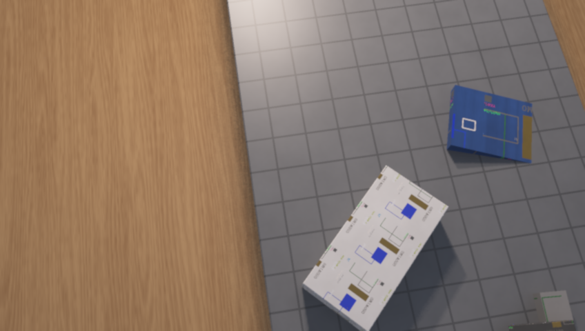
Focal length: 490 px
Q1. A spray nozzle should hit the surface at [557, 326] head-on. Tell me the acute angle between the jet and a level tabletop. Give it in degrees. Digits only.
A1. 63

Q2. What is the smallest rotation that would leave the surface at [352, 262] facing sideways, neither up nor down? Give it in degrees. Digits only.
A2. 90

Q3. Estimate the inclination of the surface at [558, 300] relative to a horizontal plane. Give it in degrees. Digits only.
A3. 0

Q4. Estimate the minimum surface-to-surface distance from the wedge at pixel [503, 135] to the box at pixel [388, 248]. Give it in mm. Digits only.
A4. 94

